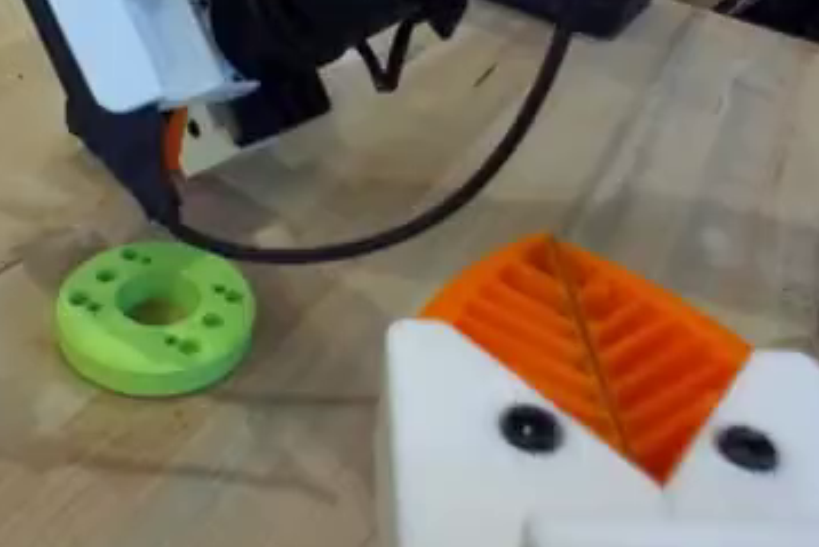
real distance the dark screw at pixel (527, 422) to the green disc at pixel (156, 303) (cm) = 30.8
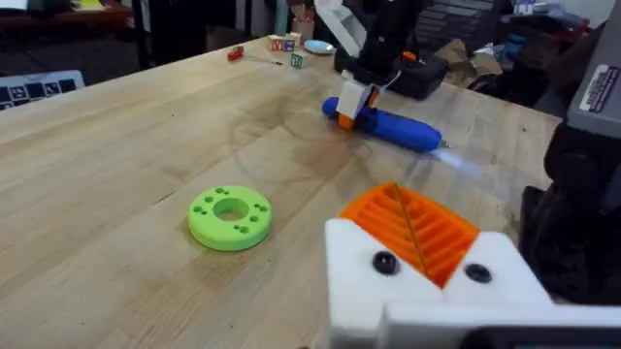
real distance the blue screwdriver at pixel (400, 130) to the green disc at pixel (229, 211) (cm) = 31.3
